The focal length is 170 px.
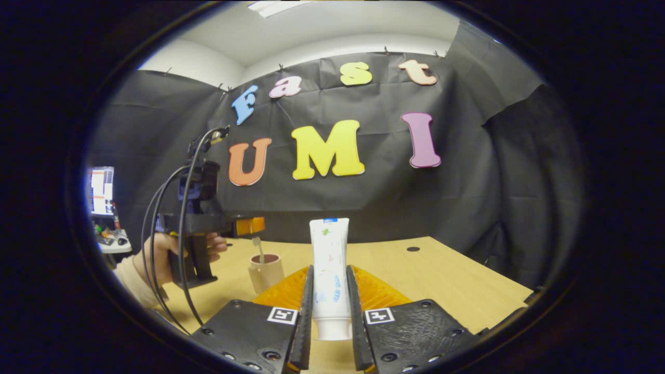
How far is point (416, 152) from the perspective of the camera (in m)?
0.652

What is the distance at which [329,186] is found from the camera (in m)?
0.787

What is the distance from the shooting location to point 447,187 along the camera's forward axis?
2.029 feet

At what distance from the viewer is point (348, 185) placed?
2.514 feet

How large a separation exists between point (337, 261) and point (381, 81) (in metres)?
1.073

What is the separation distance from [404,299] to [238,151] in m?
1.140

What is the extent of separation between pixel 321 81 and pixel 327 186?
0.781m

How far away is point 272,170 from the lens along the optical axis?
855 mm

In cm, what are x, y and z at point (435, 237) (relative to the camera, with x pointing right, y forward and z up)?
(46.9, 64.4, -24.3)

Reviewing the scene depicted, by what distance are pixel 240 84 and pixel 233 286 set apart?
1.680m

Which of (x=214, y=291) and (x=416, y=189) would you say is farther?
(x=416, y=189)

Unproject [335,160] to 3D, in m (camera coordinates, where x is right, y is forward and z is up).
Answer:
(0.003, 0.795, 0.170)

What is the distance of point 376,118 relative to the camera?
752 millimetres

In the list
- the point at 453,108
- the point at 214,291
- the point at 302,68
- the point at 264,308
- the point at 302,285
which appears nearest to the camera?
the point at 264,308

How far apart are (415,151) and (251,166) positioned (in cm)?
88.0

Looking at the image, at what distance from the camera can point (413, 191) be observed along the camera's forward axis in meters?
0.675

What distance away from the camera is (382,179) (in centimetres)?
71.7

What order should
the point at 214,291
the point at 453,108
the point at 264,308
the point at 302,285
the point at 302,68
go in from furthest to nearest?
the point at 302,68 → the point at 453,108 → the point at 214,291 → the point at 302,285 → the point at 264,308

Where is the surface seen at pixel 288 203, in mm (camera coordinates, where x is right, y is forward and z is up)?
(-236, 818, -70)

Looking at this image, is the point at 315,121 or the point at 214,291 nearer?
the point at 214,291

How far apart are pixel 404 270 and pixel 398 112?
0.797 metres

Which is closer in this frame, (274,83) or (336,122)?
(336,122)

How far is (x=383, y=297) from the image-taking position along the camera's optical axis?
79 millimetres
